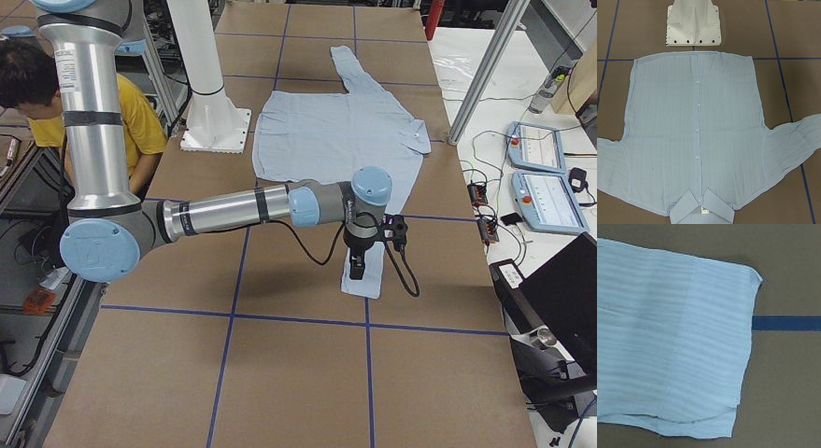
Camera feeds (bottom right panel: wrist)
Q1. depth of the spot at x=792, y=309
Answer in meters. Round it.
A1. 0.34 meters

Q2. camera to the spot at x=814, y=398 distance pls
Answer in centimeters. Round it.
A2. 35 centimeters

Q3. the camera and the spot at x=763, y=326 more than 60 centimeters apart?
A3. No

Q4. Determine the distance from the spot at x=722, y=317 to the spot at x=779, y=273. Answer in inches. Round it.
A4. 2 inches

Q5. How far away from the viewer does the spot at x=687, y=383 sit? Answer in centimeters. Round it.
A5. 34 centimeters

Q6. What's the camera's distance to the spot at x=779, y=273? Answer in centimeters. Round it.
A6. 34 centimeters

